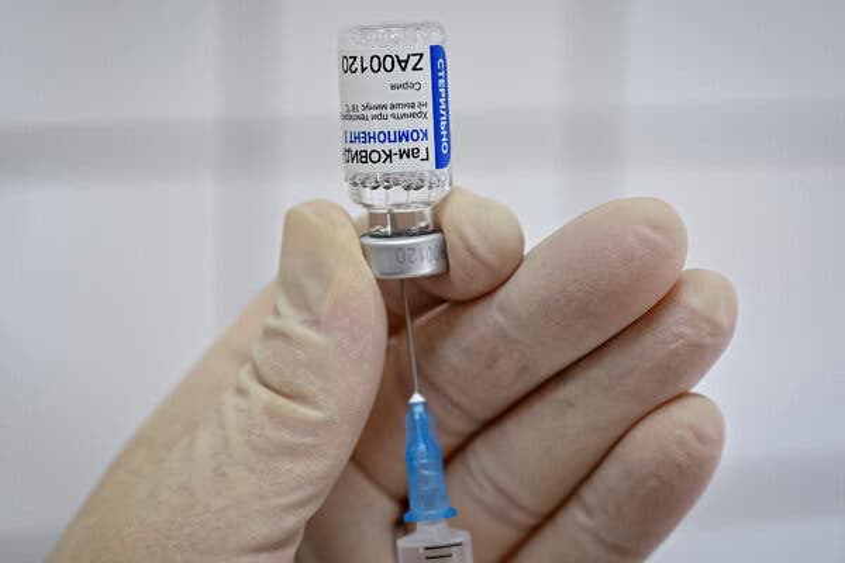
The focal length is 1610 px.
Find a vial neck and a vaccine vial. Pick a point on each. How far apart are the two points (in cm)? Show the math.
Vial neck: pixel (400, 221), depth ≈ 26.5 cm
Vaccine vial: pixel (395, 121), depth ≈ 24.0 cm
Difference across the image ≈ 1.4 cm
Depth difference = 26.5 - 24.0 = 2.5 cm
Straight-line distance = sqrt(difference across the image^2 + depth difference^2) = sqrt(1.4^2 + 2.5^2) = 2.9 cm
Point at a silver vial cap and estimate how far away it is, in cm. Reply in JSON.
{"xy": [406, 255], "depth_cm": 24.9}
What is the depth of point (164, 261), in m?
0.32
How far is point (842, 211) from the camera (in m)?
0.33
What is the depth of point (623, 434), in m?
0.26
